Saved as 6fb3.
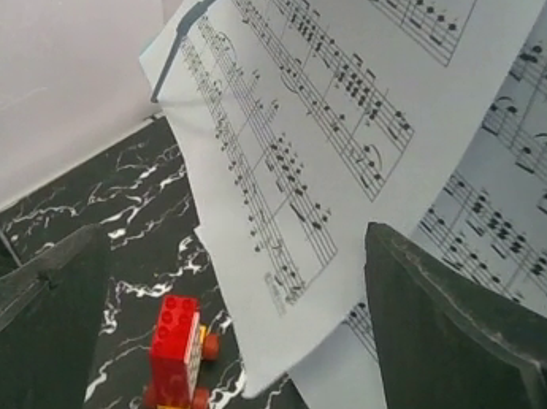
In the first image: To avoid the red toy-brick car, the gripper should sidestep right.
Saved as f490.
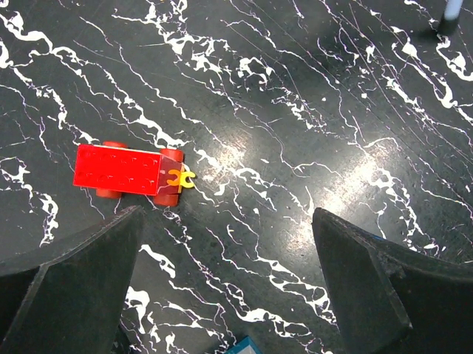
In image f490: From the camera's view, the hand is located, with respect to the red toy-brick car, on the right.
